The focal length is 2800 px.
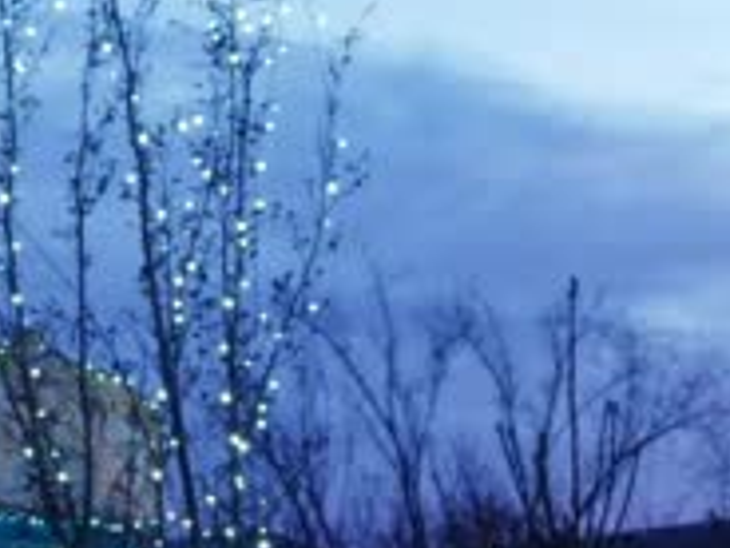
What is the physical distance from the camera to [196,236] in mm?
10224

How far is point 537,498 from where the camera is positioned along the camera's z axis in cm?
1053

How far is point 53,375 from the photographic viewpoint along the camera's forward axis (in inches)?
597

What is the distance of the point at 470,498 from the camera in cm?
1631

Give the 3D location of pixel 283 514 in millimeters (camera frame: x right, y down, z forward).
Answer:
(-430, 1268, 14807)

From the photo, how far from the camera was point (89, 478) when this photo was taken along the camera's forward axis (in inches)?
371

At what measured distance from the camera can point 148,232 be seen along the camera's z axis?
9685 mm

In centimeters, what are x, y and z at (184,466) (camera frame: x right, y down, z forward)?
(-59, 63, 921)

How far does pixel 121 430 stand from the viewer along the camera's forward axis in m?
18.5

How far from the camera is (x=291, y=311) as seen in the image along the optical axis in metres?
10.5

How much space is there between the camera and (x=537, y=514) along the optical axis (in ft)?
35.5

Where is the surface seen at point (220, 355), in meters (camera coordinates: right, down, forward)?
(-0.54, 0.30, 10.49)
